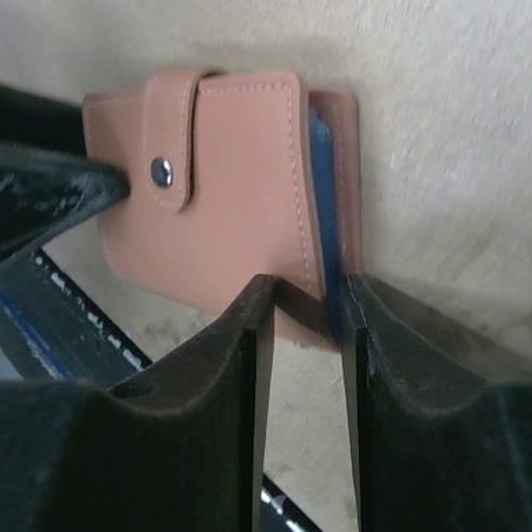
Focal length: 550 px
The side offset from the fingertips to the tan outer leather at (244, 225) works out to 1.7 cm left.
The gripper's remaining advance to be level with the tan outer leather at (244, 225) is 1.4 cm.
